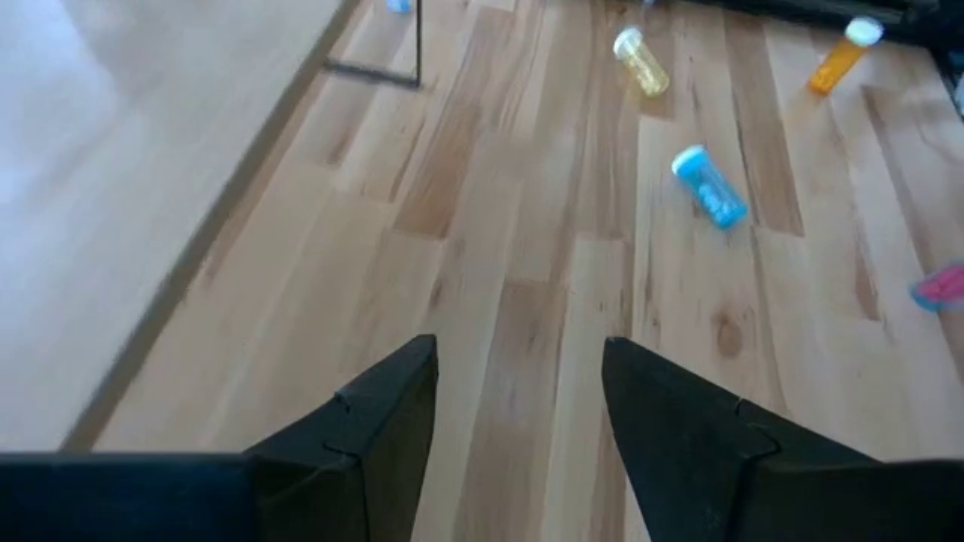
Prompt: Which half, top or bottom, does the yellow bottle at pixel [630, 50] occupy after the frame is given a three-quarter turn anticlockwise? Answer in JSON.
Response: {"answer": "bottom"}

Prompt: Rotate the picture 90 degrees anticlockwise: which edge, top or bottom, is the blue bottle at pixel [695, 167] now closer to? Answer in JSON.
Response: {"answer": "top"}

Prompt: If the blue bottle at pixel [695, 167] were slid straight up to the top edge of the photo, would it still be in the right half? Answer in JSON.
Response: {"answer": "yes"}

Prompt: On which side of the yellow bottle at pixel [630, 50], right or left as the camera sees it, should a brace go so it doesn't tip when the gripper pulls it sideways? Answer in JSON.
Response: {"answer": "left"}

